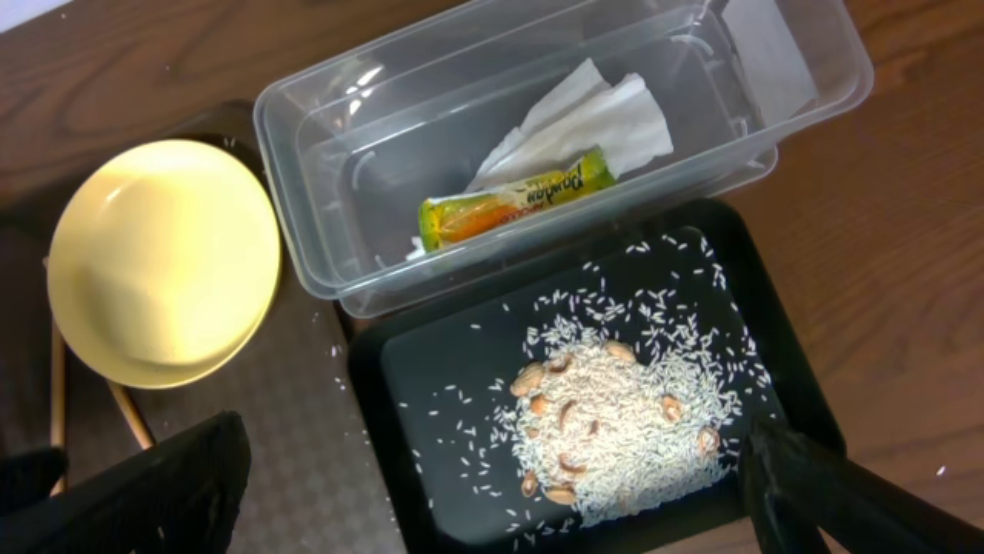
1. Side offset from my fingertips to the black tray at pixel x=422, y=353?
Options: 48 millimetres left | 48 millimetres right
48 millimetres left
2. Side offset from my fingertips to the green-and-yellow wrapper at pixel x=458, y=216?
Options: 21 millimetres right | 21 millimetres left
21 millimetres left
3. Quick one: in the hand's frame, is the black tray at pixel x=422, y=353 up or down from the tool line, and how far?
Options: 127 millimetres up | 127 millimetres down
127 millimetres down
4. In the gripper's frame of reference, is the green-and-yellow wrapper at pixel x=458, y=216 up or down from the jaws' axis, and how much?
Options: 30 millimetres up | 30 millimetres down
30 millimetres down
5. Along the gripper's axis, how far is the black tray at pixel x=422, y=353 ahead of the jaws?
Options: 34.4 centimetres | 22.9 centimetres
22.9 centimetres
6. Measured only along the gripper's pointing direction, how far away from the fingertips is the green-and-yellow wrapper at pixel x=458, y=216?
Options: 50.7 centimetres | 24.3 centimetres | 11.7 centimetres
24.3 centimetres
